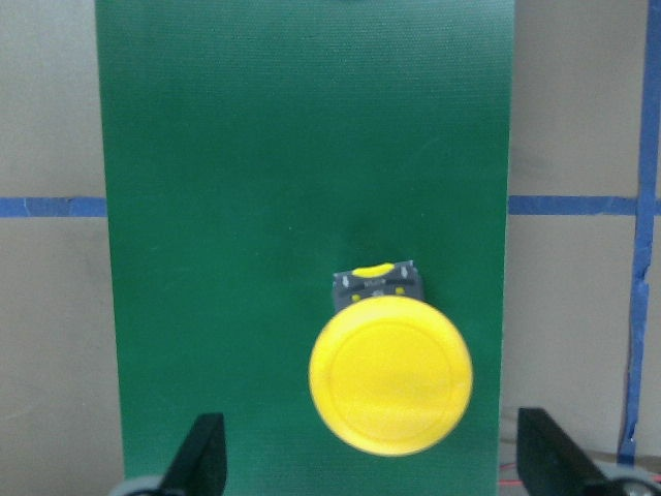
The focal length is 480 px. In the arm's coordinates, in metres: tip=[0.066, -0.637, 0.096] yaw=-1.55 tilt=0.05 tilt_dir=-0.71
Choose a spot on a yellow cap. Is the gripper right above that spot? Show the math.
Yellow cap: at (390, 371)
Where the gripper would land: (367, 420)
Offset right in the image ≈ 0.005 m
Offset up in the image ≈ 0.023 m
Image right, in the arm's axes = (cos(yaw), sin(yaw)) = (cos(-1.55), sin(-1.55)) = (0.021, -1.000)
Image up, in the arm's axes = (-sin(yaw), cos(yaw)) = (1.000, 0.021)
Move = offset right × image right + offset up × image up = 0.005 × (0.021, -1.000) + 0.023 × (1.000, 0.021) = (0.023, -0.005) m
Target = tip + move = (0.066, -0.637) + (0.023, -0.005) = (0.089, -0.642) m
Length of the move = √(0.023² + (-0.005)²) = 0.024 m
Lined up (within 0.02 m)? 0.024 ≥ 0.02, so no
